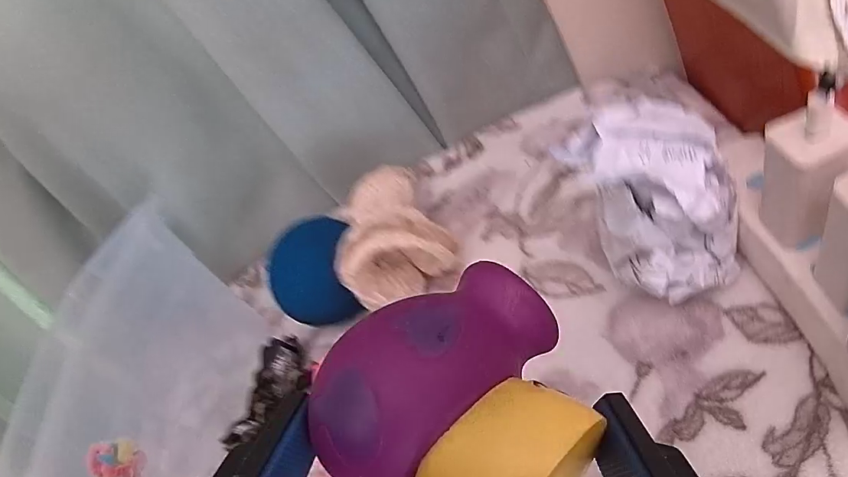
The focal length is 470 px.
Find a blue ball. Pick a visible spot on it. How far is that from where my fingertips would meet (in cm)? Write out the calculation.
Where the fingertips would meet: pixel (453, 401), depth ≈ 12.9 cm
Blue ball: pixel (308, 289), depth ≈ 31.0 cm
Forward = object depth − fingertip depth = 31.0 − 12.9 = 18.1 cm
Right of the fingertips ≈ -9.7 cm
Down from the fingertips ≈ -2.4 cm
Straight-line distance = √(forward² + right² + down²) = √(18.1² + (-9.7)² + (-2.4)²) = 20.7 cm
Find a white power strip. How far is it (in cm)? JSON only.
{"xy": [784, 269], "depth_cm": 16.8}
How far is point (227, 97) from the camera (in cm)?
34.1
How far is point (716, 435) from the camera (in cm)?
16.8
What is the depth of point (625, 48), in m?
0.347
